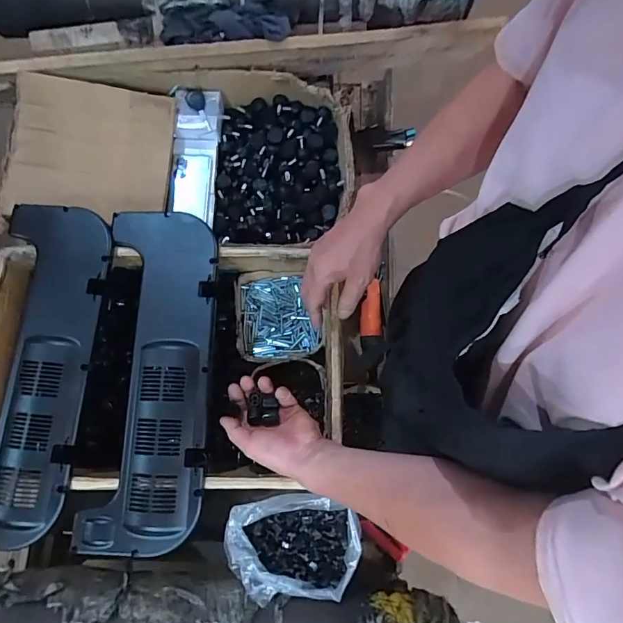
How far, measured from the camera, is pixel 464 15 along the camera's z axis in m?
0.771

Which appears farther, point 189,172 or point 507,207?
point 189,172

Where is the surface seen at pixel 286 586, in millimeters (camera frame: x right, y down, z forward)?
(-35, 356, 541)

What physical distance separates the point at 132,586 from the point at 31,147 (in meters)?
0.699

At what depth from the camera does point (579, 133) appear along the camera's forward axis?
276 mm

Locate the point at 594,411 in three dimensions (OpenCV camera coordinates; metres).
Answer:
(0.169, 0.061, 0.267)

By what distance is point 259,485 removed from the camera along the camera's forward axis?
560 mm

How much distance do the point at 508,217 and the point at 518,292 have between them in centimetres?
5.6

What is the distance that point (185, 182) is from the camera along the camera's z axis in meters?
0.771

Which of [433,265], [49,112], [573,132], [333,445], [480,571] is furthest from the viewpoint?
[49,112]

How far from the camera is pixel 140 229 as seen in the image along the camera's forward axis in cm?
62.8

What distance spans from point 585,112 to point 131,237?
569mm

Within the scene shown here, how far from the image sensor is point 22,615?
496 mm

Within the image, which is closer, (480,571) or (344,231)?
(480,571)

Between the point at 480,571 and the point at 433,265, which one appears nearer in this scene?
the point at 480,571

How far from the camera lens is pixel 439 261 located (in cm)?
46.6

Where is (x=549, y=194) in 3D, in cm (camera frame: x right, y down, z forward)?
(16.2, -8.1, 30.5)

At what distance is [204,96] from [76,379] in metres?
0.542

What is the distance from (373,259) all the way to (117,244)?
1.278ft

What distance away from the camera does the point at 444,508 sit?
0.411 meters

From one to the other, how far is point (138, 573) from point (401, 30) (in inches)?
36.90

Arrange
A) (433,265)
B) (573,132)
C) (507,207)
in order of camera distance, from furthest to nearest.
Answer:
(433,265)
(507,207)
(573,132)

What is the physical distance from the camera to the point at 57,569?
545 millimetres
